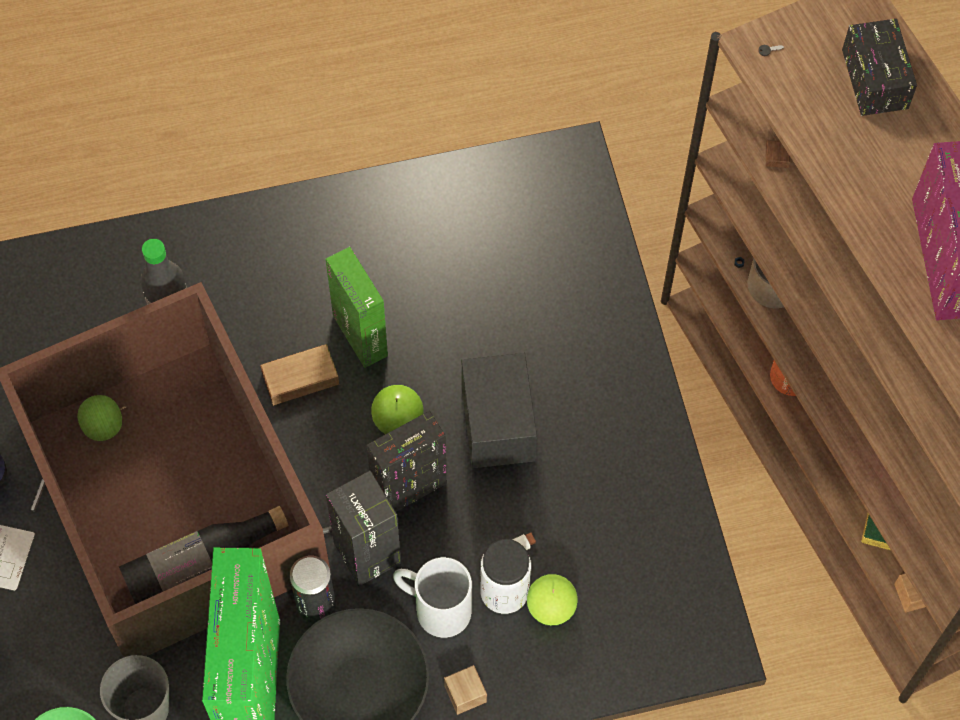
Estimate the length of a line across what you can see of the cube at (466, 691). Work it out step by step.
Actual size ≈ 5.0 cm
Endpoints: (458, 672), (473, 707)
Apparent size = √((473 − 458)² + (707 − 672)²) = 38 px
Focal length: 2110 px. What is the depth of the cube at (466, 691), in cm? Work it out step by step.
Depth = focal length × actual size ÷ apparent size = 2110 × 5.0 ÷ 38 = 277.6 cm
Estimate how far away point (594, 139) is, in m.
3.19
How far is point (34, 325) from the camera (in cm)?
305.0
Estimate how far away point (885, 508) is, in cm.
340.2
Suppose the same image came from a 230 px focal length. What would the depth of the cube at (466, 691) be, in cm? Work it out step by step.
Depth = focal length × actual size ÷ apparent size = 230 × 5.0 ÷ 38 = 30.3 cm
